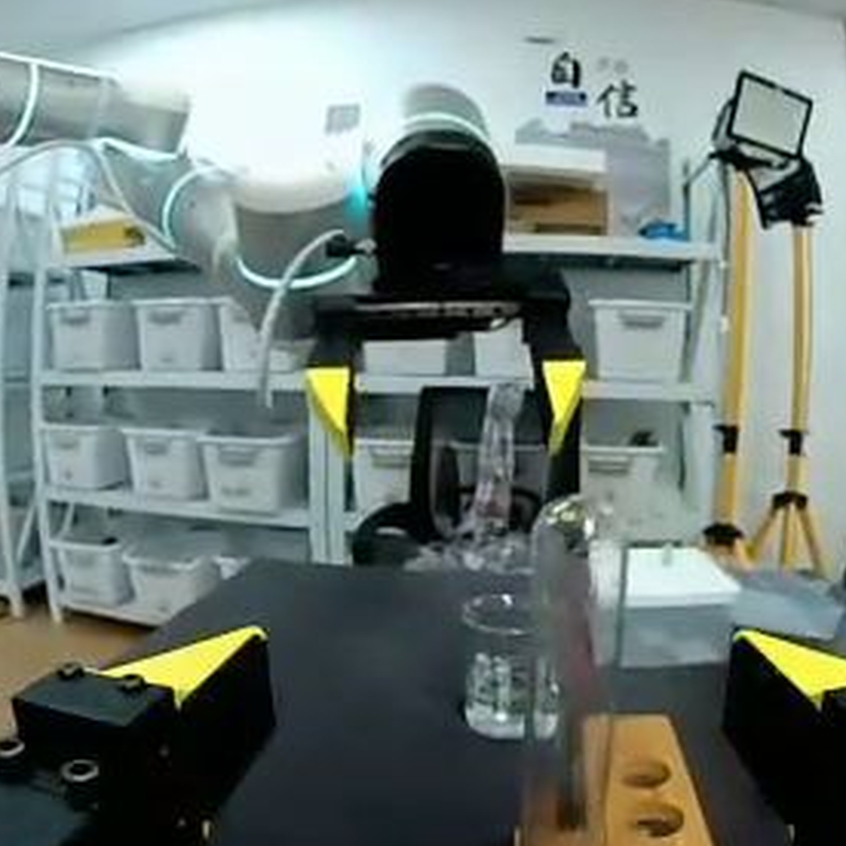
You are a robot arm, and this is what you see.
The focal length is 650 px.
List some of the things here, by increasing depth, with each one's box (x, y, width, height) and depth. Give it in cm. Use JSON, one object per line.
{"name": "white plastic storage bin", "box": [579, 444, 83, 68], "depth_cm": 182.4}
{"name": "white plastic storage bin", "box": [592, 297, 98, 86], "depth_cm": 182.7}
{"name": "white plastic storage bin", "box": [202, 432, 101, 83], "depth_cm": 183.2}
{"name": "white plastic storage bin", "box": [46, 300, 92, 71], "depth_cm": 185.1}
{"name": "white box", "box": [352, 435, 62, 80], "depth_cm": 185.3}
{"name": "white box", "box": [472, 322, 61, 61], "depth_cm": 185.8}
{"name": "white plastic storage bin", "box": [123, 543, 95, 79], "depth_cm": 186.3}
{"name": "white box", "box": [362, 340, 86, 37], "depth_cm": 186.6}
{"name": "white plastic storage bin", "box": [123, 426, 85, 77], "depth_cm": 186.8}
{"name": "white plastic storage bin", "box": [132, 297, 86, 74], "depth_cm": 187.8}
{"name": "white plastic storage bin", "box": [218, 300, 82, 74], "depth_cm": 188.5}
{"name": "white plastic storage bin", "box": [40, 423, 89, 67], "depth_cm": 189.2}
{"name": "white plastic storage bin", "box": [52, 533, 80, 74], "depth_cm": 190.7}

